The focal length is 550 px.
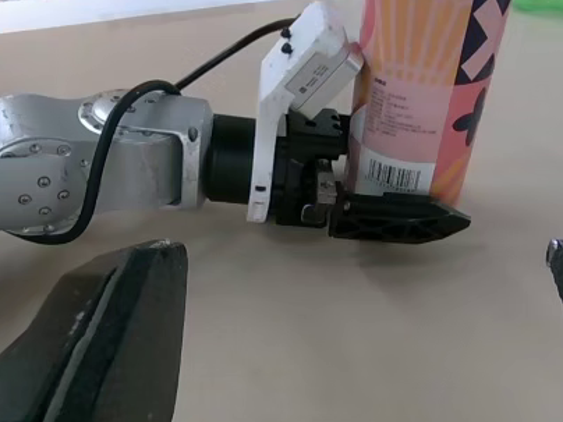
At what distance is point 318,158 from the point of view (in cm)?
29.2

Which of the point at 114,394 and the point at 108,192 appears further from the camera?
the point at 108,192

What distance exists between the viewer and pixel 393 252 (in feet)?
1.006

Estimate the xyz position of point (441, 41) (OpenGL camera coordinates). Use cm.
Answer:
(7.3, 7.8, -24.5)

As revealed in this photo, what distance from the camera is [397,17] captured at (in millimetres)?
251

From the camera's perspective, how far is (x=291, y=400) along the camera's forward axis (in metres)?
0.234

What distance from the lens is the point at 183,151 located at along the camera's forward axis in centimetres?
28.2

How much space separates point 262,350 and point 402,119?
13.3cm

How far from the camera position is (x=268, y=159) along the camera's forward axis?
0.280 metres

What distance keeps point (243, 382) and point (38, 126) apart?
150 mm

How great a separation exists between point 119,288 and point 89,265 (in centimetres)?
1.1

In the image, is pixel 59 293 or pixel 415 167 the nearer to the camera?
pixel 59 293

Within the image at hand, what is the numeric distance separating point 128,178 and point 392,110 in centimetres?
13.7

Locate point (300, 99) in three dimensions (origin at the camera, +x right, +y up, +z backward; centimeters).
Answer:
(0.9, 5.5, -27.2)

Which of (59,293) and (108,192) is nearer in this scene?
(59,293)

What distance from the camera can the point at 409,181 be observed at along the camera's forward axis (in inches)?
11.65

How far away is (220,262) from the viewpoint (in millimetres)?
301
